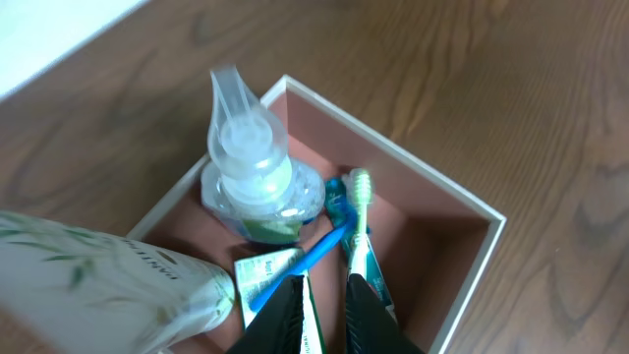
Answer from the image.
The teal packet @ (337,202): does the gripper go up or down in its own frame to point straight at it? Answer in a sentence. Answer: To aim directly at the teal packet @ (337,202), the end effector must shift, in its own frame, down.
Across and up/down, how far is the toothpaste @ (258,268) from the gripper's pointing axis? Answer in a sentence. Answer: To line the gripper up with the toothpaste @ (258,268) in its own frame, it should move 4.4 cm left and 10.0 cm down.
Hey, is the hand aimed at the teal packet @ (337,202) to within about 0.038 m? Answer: No
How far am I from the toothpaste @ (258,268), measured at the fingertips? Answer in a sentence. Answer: From the end effector fingertips to the toothpaste @ (258,268) it is 16.2 cm.
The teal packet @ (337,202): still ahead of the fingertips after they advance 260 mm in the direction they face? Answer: No
